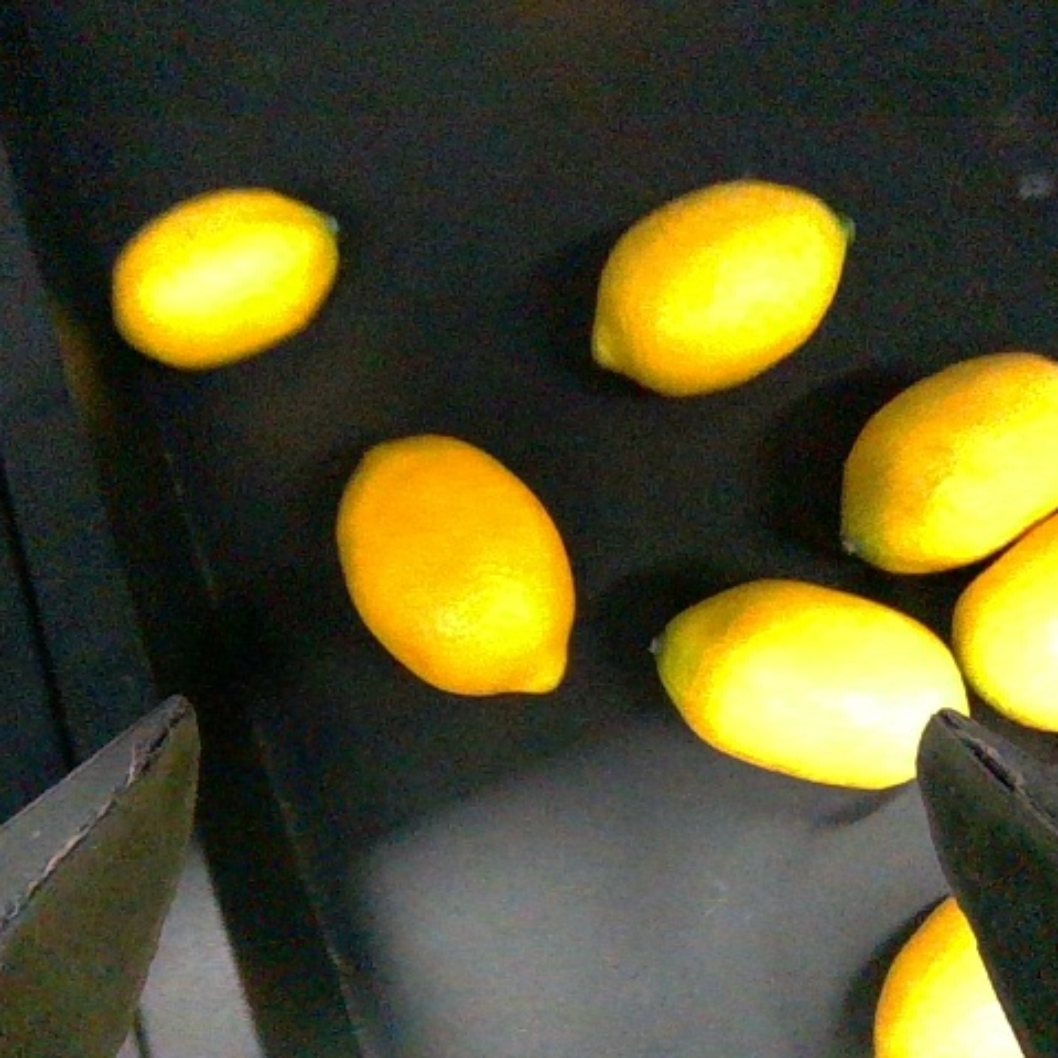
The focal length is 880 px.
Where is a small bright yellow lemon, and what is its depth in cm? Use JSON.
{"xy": [452, 556], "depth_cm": 23.8}
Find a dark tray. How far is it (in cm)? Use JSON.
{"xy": [457, 876], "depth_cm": 25.7}
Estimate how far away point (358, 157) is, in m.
0.357
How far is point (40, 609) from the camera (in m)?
0.237
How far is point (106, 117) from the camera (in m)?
0.376
